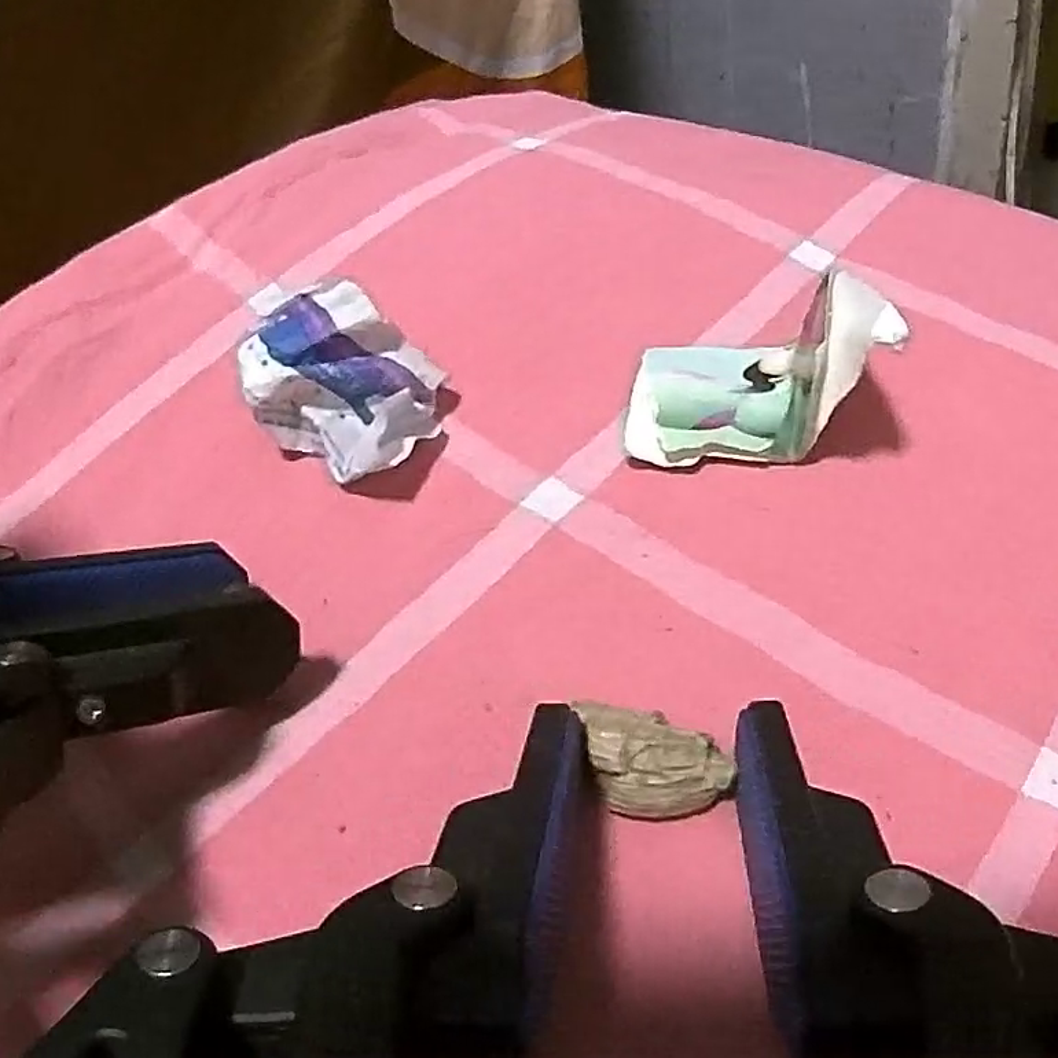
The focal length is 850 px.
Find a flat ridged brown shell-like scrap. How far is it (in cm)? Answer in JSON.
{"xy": [654, 759], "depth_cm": 12.0}
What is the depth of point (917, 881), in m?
0.079
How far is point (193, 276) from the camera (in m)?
0.213
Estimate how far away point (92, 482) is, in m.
0.170
